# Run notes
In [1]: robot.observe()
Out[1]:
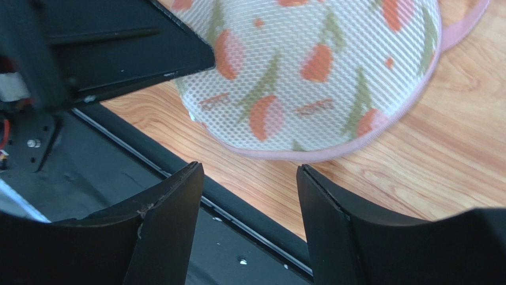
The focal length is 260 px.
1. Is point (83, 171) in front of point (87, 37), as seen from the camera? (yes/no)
no
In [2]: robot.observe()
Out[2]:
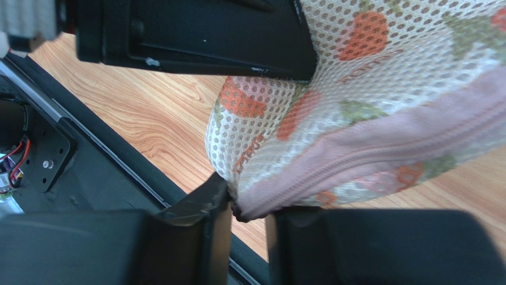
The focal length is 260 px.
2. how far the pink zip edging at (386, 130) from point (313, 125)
2.1cm
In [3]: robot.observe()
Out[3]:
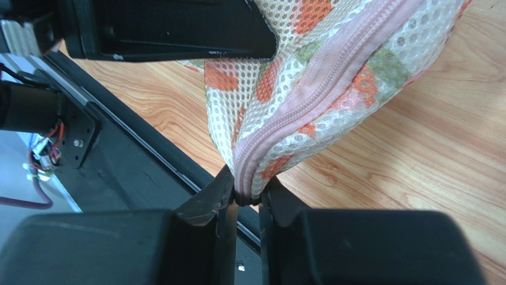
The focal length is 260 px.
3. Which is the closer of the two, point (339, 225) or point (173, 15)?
point (339, 225)
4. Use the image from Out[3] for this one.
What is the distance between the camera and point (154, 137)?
28.3cm
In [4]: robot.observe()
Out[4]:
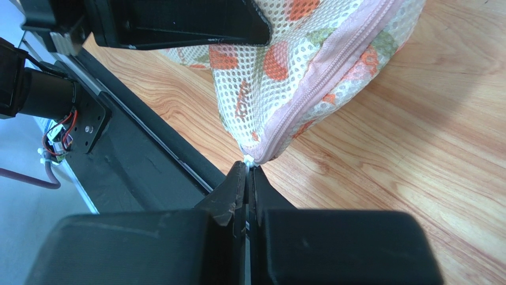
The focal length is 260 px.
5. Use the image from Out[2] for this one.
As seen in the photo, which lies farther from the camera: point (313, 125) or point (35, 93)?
point (35, 93)
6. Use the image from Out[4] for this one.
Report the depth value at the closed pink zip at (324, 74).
10.9cm
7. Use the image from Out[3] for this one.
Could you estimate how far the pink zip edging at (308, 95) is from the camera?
9.1cm
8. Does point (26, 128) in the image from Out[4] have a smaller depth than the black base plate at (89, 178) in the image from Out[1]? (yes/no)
no
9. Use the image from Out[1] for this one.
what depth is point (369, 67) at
15.1cm
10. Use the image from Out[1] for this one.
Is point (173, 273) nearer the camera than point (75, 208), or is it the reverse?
point (173, 273)
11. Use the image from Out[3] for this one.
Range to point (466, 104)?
15.7cm
